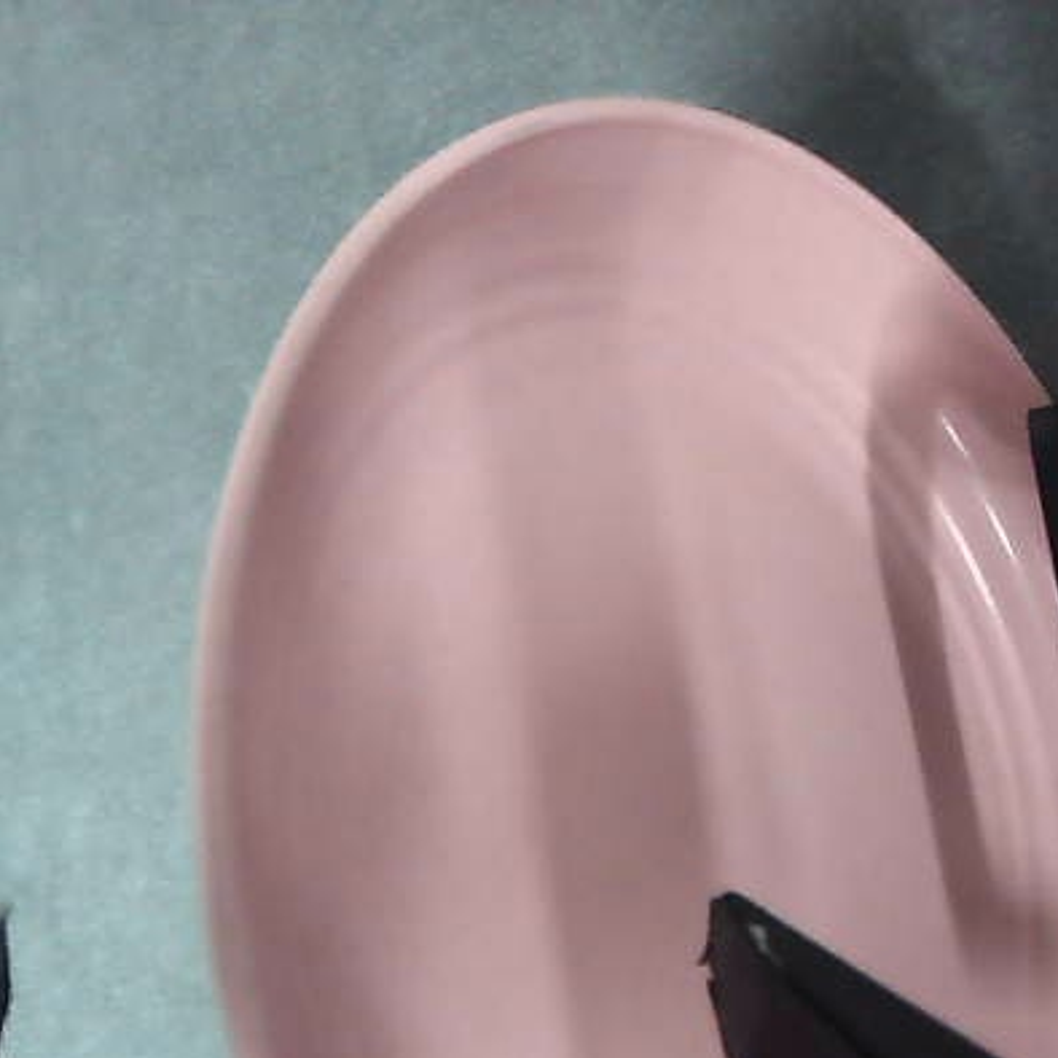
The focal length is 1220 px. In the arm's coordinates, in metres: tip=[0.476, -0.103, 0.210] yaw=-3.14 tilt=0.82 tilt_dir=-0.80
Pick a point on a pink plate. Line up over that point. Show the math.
Pink plate: at (629, 597)
Where the gripper would land: (875, 908)
Error right in the image ~ -0.010 m
Error up in the image ~ 0.054 m
Image right, in the arm's axes = (cos(yaw), sin(yaw)) = (cos(-3.14), sin(-3.14)) = (-1.000, -0.002)
Image up, in the arm's axes = (-sin(yaw), cos(yaw)) = (0.002, -1.000)
Move = error right * image right + error up * image up = -0.010 * (-1.000, -0.002) + 0.054 * (0.002, -1.000) = (0.010, -0.054) m
Target = tip + move = (0.476, -0.103) + (0.010, -0.054) = (0.486, -0.157) m
Length of the move = sqrt(0.010**2 + (-0.054)**2) = 0.055 m
Lined up before the move (within 0.02 m)? 0.055 >= 0.02, so no
